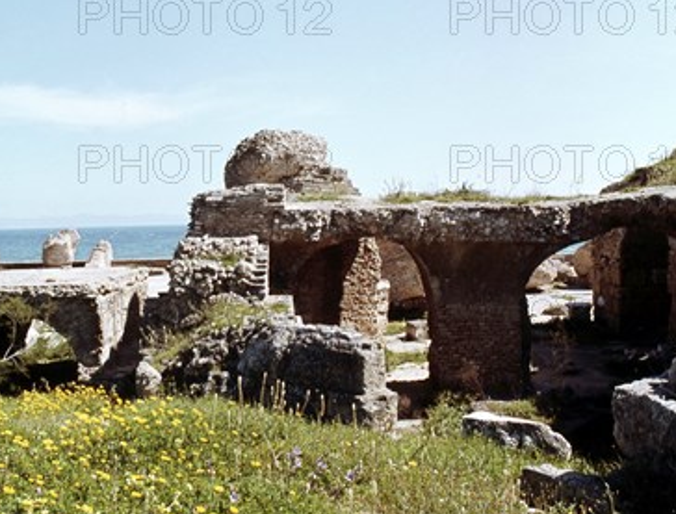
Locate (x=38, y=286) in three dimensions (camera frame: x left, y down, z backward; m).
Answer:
(5.69, 0.56, -14.27)

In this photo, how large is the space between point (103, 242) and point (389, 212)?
51.7 ft

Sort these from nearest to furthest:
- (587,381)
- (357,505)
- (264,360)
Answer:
1. (357,505)
2. (264,360)
3. (587,381)

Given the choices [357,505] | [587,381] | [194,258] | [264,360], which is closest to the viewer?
[357,505]

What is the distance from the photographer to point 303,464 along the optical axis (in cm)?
676

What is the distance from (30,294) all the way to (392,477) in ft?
31.7

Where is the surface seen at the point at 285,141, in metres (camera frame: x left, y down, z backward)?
(1.36, -2.92, -19.77)

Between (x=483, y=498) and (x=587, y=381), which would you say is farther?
(x=587, y=381)

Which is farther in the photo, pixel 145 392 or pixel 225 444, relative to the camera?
pixel 145 392

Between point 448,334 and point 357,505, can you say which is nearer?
point 357,505

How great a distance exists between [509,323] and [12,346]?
9597 mm

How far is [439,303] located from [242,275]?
429cm

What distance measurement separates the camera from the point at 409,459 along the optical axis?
7.59m

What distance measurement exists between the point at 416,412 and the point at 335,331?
527 cm

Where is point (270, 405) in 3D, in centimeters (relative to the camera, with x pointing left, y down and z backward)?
(85, 185, -961)

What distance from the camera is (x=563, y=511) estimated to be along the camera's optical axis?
21.2ft

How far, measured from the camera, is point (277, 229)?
1545 cm

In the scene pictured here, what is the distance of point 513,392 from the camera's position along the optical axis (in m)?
15.5

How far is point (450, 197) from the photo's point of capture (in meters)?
16.3

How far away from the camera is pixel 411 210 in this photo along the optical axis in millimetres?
15352

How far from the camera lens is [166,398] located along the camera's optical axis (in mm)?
9863

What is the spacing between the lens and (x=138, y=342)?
16.7m

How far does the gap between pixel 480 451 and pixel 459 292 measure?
7252 mm
